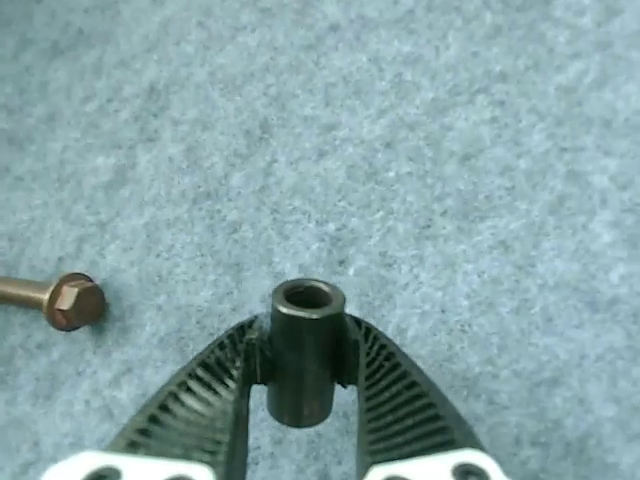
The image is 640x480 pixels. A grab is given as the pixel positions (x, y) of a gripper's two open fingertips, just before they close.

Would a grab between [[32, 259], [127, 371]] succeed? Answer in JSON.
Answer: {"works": false, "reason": "blocked"}

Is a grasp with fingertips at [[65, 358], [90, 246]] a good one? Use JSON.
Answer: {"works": true}

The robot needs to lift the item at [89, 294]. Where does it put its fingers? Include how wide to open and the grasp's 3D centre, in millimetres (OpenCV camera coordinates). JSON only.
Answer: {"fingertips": [[79, 380], [90, 227]], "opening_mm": 54, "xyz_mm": [-88, 22, 162]}

